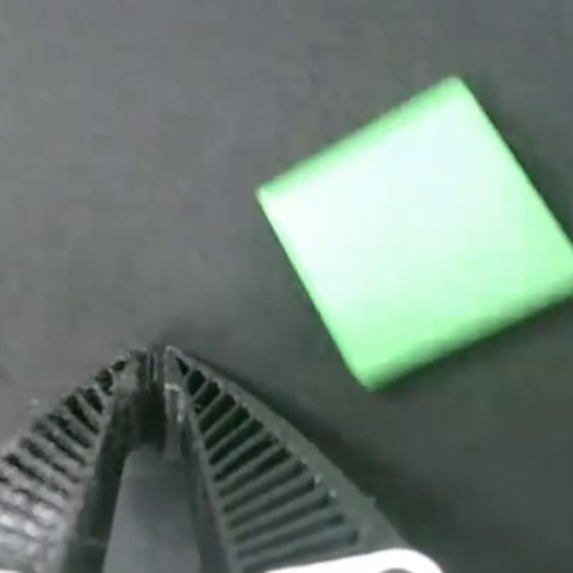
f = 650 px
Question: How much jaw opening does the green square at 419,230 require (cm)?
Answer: Approximately 4.2 cm.

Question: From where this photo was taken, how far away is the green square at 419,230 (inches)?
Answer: Approximately 4.6 in.

